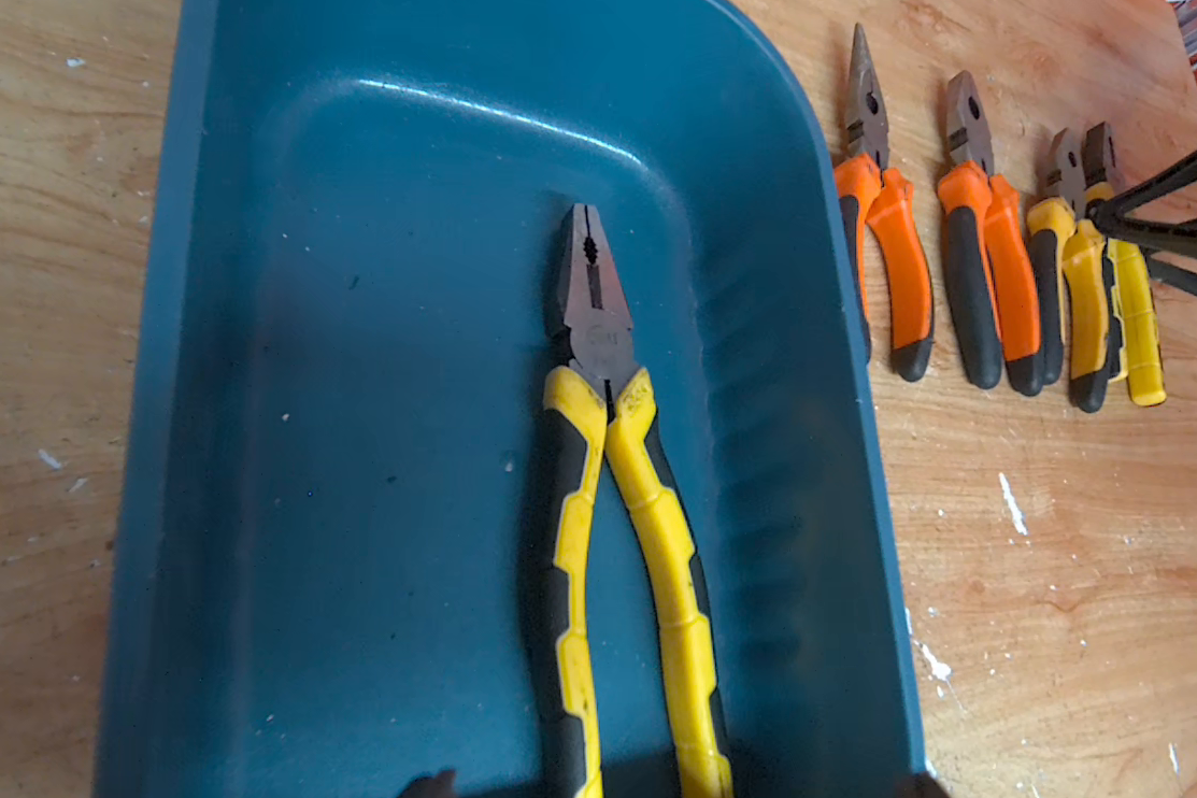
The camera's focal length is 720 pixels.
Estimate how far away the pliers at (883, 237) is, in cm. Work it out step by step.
Physical span ≈ 14.9 cm
Edge pixels: (851, 52), (908, 379)
Span in the image = √((908 - 851)² + (379 - 52)²) = 332 px
Depth = focal length · physical span / span in the image = 720 · 14.9 / 332 = 32.3 cm
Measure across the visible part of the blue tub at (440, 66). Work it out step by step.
Physical span ≈ 16.7 cm
Edge pixels: (129, 448), (886, 511)
Span in the image = √((886 - 129)² + (511 - 448)²) = 760 px
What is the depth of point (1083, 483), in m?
0.364
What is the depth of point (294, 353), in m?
0.186
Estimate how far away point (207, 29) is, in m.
0.134
